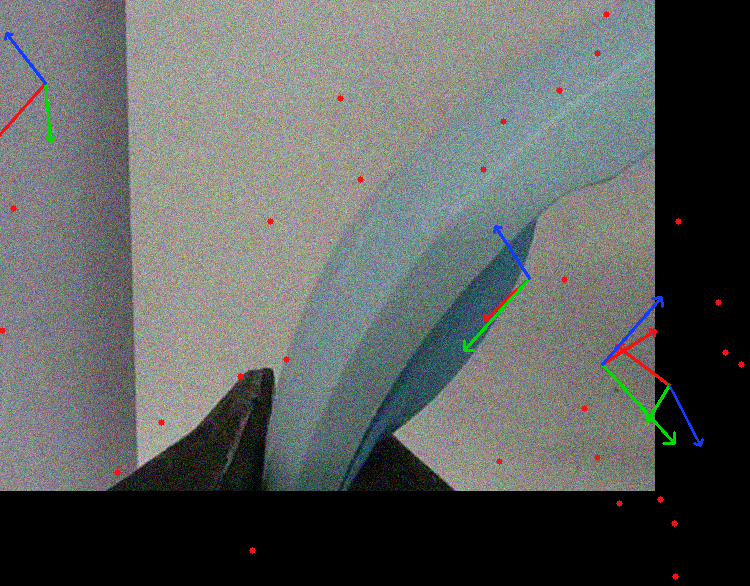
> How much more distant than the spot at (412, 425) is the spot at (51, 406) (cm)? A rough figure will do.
12
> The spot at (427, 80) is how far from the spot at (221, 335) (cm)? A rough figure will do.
21
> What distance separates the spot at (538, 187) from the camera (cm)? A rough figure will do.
8
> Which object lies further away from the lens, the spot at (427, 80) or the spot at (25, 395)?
spot at (25, 395)
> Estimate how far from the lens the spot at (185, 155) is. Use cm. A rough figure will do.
52
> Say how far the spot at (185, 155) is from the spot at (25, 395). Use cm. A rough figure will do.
20
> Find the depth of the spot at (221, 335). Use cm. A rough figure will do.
49
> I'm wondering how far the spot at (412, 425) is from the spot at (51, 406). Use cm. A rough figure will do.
27
